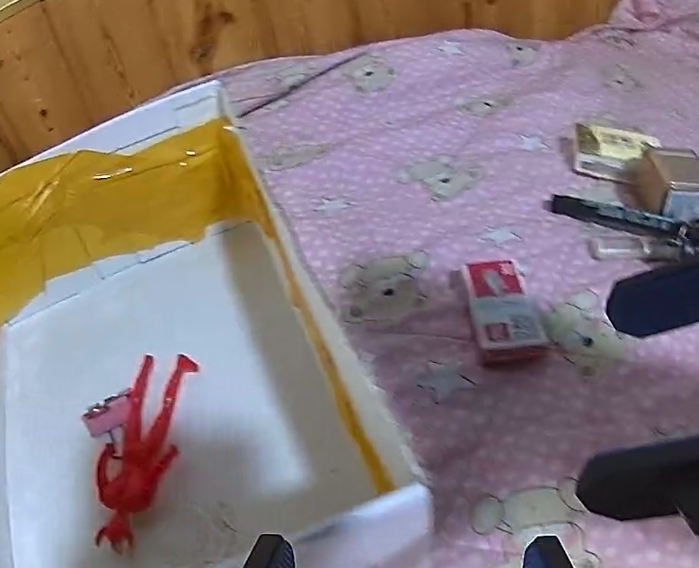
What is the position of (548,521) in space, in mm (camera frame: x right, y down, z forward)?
(93, 109, 228)

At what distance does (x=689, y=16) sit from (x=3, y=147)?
81.5cm

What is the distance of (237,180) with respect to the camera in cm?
37.2

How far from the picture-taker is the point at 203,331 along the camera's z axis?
347 millimetres

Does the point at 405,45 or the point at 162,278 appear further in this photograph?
the point at 405,45

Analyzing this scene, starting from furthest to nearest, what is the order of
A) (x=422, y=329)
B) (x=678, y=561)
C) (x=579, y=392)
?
(x=422, y=329)
(x=579, y=392)
(x=678, y=561)

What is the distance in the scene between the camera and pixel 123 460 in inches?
10.82

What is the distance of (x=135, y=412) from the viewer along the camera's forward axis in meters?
0.301

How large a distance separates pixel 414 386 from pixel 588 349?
0.338ft

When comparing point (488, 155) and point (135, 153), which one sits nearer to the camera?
point (135, 153)

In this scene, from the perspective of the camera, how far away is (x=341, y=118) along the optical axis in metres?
0.490

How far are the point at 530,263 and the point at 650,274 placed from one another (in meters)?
0.227

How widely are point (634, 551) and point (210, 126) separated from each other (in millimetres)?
356

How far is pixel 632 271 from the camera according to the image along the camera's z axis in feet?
1.086

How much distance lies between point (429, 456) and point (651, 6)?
655 millimetres

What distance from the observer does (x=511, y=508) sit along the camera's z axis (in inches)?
9.33

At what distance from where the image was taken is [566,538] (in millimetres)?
220

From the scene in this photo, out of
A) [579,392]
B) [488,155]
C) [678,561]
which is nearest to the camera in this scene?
[678,561]

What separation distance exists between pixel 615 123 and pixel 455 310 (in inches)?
11.46

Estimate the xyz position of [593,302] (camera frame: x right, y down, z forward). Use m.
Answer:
(0.149, 0.007, 0.317)

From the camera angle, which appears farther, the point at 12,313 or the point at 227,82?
the point at 227,82

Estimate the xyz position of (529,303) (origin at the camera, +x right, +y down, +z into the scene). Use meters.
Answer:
(0.103, 0.009, 0.305)

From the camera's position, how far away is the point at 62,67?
450mm
